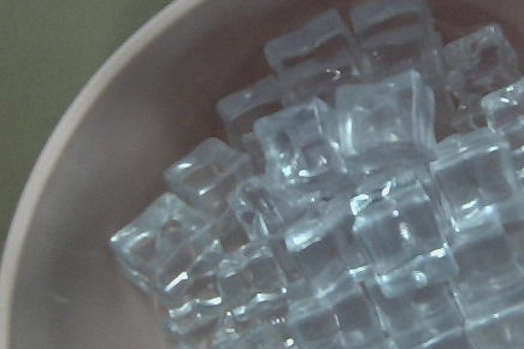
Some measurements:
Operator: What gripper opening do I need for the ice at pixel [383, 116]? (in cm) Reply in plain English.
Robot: Just about 2.7 cm.
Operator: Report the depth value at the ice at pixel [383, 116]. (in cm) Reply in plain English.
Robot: Roughly 15.4 cm from the viewpoint.
